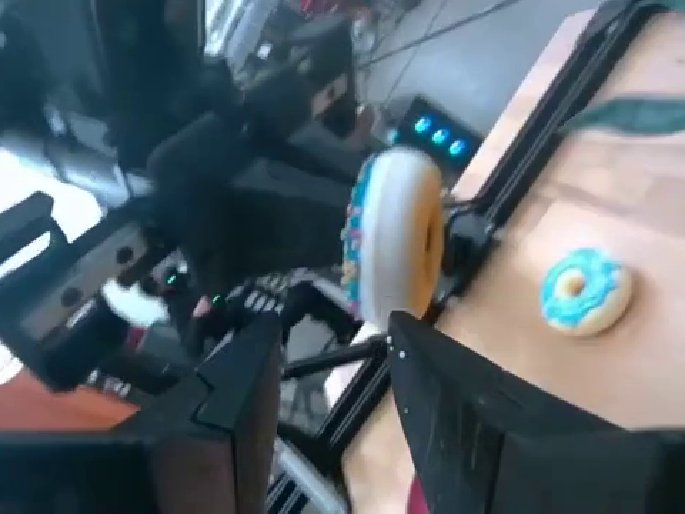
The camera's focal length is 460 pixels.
Operator: After a 90-degree counterclockwise rotation of the image, is the small blue-iced donut located at (588, 284) positioned below or above the white donut located at (394, 226)?
Robot: Above
Operator: Assuming identical actual sizes, which would cover fewer pixels: the small blue-iced donut located at (588, 284) or the white donut located at (394, 226)?
Robot: The small blue-iced donut
Operator: Looking at this photo's reflection in a mirror, which side of the picture is the small blue-iced donut located at (588, 284) on, left or right?
Robot: Left
